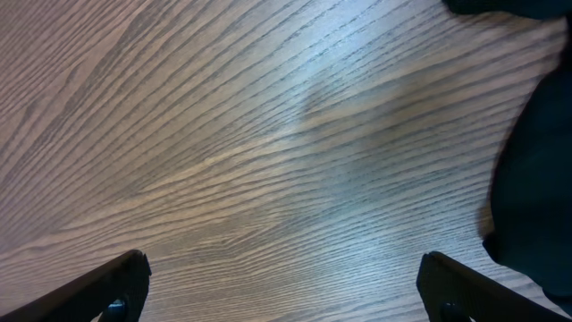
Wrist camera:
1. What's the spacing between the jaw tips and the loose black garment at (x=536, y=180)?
Around 0.168 meters.
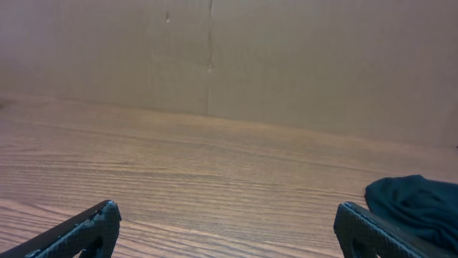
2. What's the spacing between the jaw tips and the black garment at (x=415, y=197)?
Around 0.409 meters.
